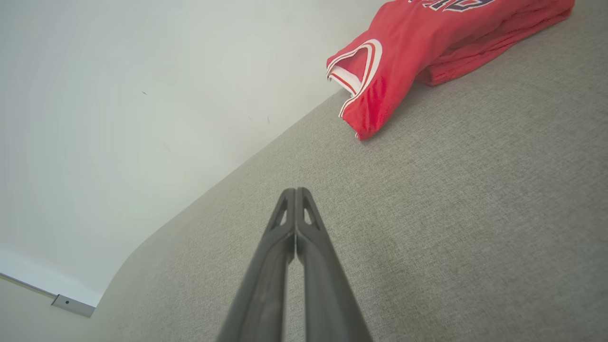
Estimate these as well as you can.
**Question:** depth of the spot at (213, 172)
**Answer:** Approx. 69.7 cm.

**Question:** Estimate how far from the lens the spot at (268, 40) is.
**Answer:** Approx. 52.7 cm.

**Question:** How much farther into the scene does the spot at (208, 203) lie than the spot at (204, 242)?
**Answer:** Approx. 10.8 cm.

**Question:** I'd like the distance from the camera to the spot at (49, 177).
**Answer:** Approx. 67.0 cm.

**Question:** Please identify which of the spot at (268, 99) and the spot at (368, 270) is nearest the camera.
**Answer:** The spot at (368, 270).

